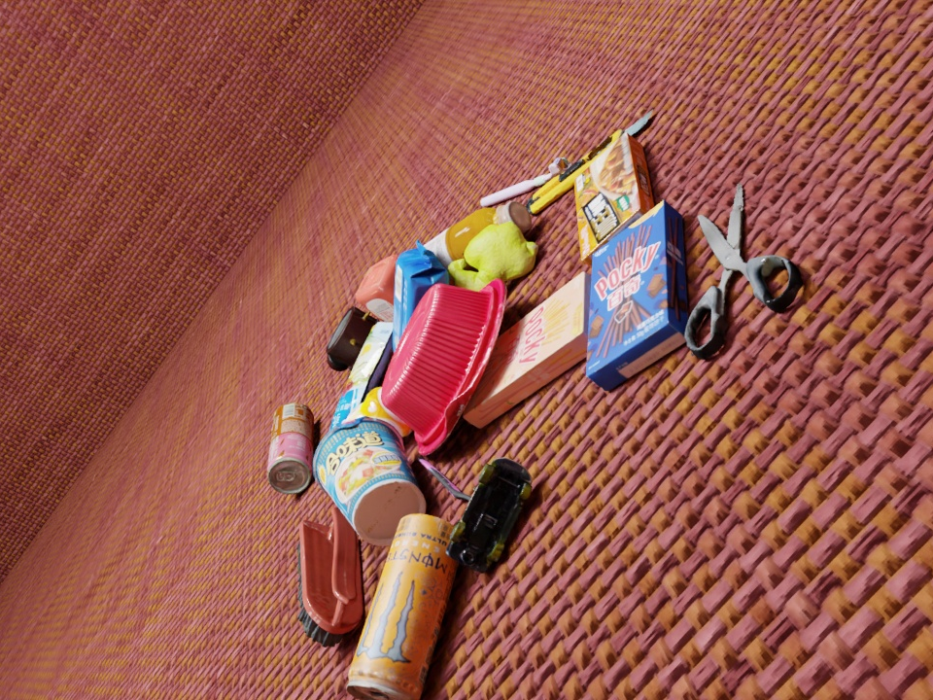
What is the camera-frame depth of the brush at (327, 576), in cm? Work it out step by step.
Edge pixels: (333, 508), (333, 645)
Real span parallel to the image plane ≈ 13.2 cm
Apparent span = 645 − 508 = 137 px
Focal length ≈ 890 px
Distance from the camera = focal length × real span ÷ apparent span = 890 × 13.2 ÷ 137 = 85.8 cm
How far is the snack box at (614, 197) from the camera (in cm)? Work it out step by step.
Edge pixels: (623, 132), (583, 261)
Real span parallel to the image plane ≈ 13.0 cm
Apparent span = √((623 − 583)² + (261 − 132)²) = 135 px
Distance from the camera = focal length × real span ÷ apparent span = 890 × 13.0 ÷ 135 = 85.7 cm
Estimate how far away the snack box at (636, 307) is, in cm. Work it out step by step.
Edge pixels: (663, 202), (606, 389)
Real span parallel to the image plane ≈ 16.0 cm
Apparent span = √((663 − 606)² + (389 − 202)²) = 195 px
Distance from the camera = focal length × real span ÷ apparent span = 890 × 16.0 ÷ 195 = 73.0 cm
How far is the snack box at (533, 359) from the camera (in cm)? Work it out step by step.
Edge pixels: (584, 272), (466, 421)
Real span parallel to the image plane ≈ 17.4 cm
Apparent span = √((584 − 466)² + (421 − 272)²) = 190 px
Distance from the camera = focal length × real span ÷ apparent span = 890 × 17.4 ÷ 190 = 81.5 cm
